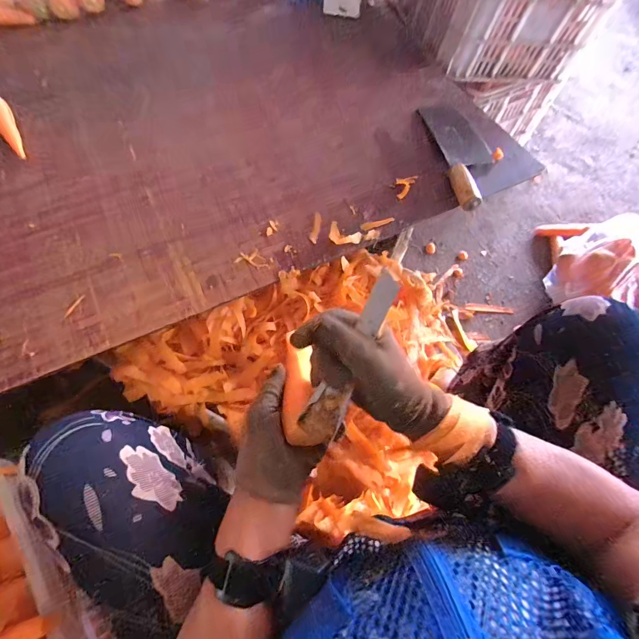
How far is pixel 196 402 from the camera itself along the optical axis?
1.669ft

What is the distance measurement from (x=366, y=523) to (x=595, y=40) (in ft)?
5.63

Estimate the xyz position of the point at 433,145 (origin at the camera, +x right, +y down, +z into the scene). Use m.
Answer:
(0.202, -0.308, 0.605)

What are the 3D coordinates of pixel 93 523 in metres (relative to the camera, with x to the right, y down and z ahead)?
(-0.198, 0.179, 0.300)

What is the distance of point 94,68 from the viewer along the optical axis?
0.70 m

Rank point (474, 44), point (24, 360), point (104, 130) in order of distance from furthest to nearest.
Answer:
point (474, 44)
point (104, 130)
point (24, 360)

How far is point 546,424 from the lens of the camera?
37.8cm

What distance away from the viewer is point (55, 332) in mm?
449

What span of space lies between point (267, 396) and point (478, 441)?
0.667ft

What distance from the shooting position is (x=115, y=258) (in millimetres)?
503

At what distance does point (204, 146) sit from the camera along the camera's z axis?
603 mm

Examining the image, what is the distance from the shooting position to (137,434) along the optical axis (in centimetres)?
35.5

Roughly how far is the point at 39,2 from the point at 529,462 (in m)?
1.22

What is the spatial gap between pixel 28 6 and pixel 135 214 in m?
0.65

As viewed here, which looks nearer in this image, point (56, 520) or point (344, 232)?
point (56, 520)

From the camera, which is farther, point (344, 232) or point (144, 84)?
point (144, 84)

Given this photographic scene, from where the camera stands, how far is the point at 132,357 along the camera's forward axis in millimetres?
510

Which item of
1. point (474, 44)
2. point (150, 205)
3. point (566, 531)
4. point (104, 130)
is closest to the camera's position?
point (566, 531)

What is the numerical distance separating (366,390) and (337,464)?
214 millimetres

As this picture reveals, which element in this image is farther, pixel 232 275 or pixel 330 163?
pixel 330 163

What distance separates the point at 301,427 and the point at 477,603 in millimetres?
183

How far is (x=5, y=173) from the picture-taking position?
0.57 metres

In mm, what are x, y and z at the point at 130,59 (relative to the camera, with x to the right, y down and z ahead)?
(-393, -540, 710)
